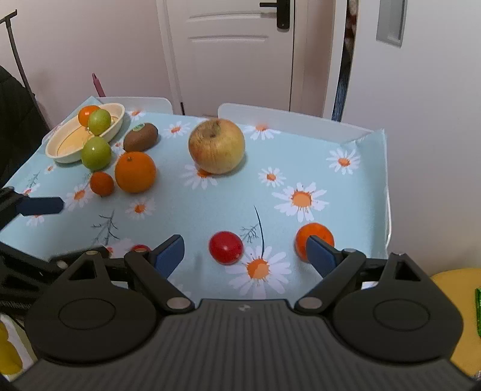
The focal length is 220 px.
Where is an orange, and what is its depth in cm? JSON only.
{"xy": [136, 170], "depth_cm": 25.6}
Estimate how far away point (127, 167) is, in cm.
25.5
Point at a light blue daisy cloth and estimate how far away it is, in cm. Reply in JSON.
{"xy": [296, 181], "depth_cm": 28.3}
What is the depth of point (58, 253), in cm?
20.7
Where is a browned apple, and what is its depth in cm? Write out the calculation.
Location: (216, 143)
Opposite edges: (188, 146), (244, 146)
Size in the image = 244 - 188 = 56 px
Actual size ≈ 6.9 cm
Distance = focal length · actual size / size in the image = 220 · 6.9 / 56 = 27.1 cm
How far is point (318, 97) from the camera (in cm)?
111.3
